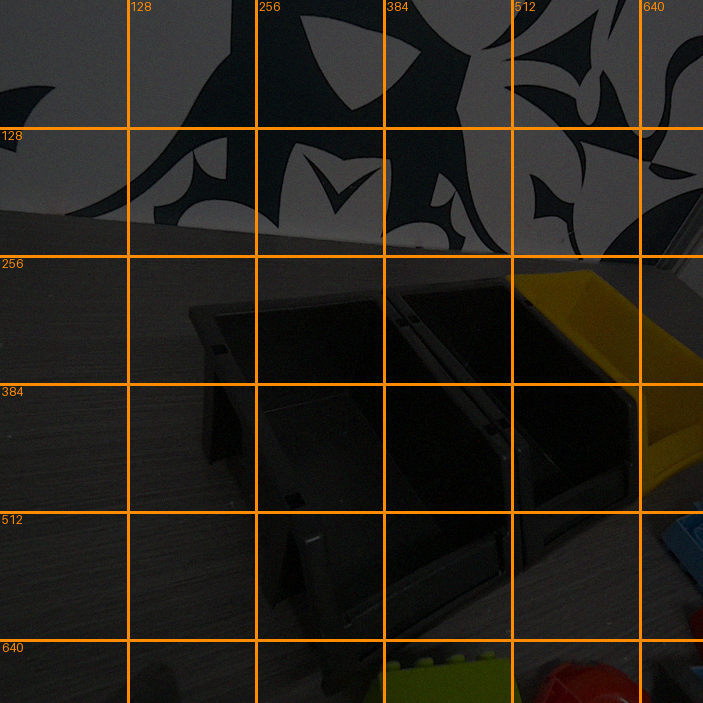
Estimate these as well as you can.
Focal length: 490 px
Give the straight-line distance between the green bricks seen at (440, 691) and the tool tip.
About 131 mm.

